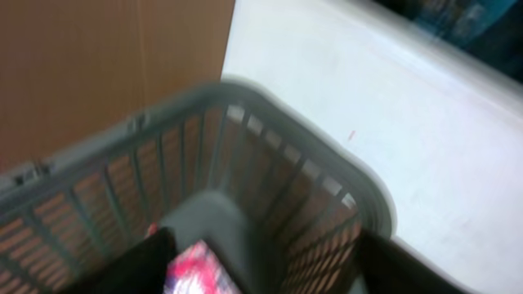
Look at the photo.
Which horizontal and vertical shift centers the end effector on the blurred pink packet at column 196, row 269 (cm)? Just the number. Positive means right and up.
(-9.9, -26.5)
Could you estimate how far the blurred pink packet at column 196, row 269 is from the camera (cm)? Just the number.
39.3
